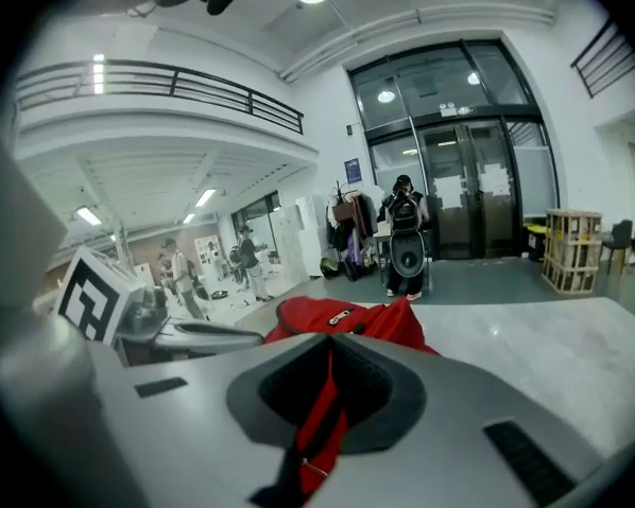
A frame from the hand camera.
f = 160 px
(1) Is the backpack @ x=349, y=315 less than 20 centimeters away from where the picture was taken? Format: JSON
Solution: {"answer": false}
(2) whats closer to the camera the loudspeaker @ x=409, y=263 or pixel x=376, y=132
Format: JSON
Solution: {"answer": "loudspeaker @ x=409, y=263"}
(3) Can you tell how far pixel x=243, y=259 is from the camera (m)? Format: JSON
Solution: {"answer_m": 3.214}
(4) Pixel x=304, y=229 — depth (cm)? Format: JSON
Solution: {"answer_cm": 321.3}
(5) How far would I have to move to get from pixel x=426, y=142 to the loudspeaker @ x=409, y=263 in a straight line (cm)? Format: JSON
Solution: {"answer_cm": 231.0}
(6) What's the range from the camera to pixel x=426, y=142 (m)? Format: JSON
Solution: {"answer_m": 2.099}
